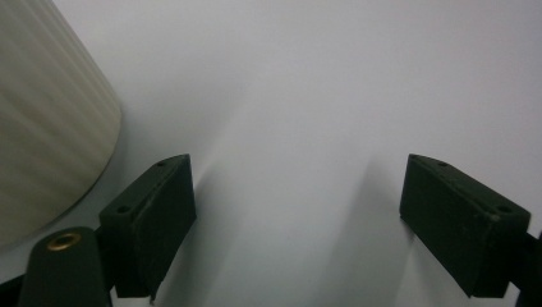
Between the spot at pixel (353, 210) and the mug at (45, 120), the one that lies farther from the camera is the spot at pixel (353, 210).
From the look of it, the spot at pixel (83, 22) is 156 mm from the camera.
Between the spot at pixel (325, 198) and the spot at pixel (50, 106), the lens is nearest to the spot at pixel (50, 106).
